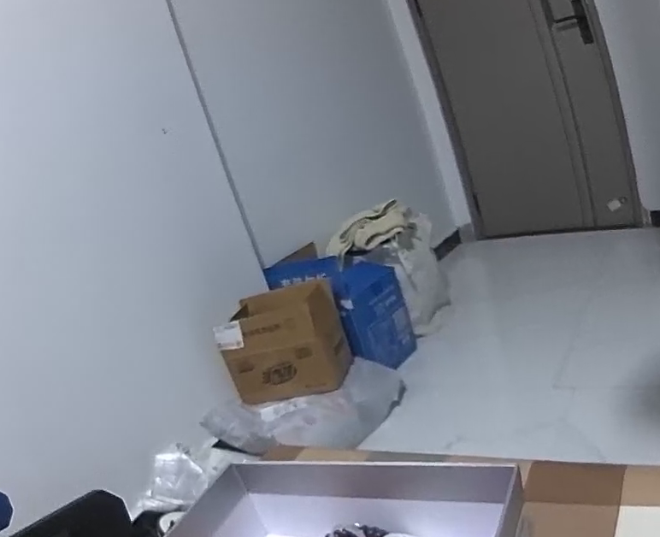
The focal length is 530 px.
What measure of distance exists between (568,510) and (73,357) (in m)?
1.008

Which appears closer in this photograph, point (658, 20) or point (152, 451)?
point (152, 451)

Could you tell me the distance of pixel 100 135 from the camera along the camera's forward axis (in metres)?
1.118

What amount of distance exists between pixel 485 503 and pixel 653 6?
2371 mm

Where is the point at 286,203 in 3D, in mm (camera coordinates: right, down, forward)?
(-133, -202, 1622)

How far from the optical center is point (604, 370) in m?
1.118

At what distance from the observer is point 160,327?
46.67 inches

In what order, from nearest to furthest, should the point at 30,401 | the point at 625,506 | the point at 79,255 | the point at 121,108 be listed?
the point at 625,506 → the point at 30,401 → the point at 79,255 → the point at 121,108

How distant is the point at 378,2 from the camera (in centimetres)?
229.6

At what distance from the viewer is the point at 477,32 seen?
225.7 cm

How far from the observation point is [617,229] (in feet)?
7.166

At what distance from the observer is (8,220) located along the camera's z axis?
926 mm

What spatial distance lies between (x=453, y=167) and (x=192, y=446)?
1.917 meters

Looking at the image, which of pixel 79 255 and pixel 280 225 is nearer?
pixel 79 255

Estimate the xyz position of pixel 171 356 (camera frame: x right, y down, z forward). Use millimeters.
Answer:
(-374, 191, 1193)

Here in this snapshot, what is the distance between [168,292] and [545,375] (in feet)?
3.047

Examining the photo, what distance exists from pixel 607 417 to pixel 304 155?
47.69 inches

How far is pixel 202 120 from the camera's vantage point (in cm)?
137.4

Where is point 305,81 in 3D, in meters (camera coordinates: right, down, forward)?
(-0.094, -0.663, 1.774)

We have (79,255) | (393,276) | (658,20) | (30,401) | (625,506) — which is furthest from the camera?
(658,20)

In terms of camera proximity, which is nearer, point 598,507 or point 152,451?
point 598,507

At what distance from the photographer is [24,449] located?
2.862ft

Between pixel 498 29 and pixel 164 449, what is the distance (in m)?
2.193
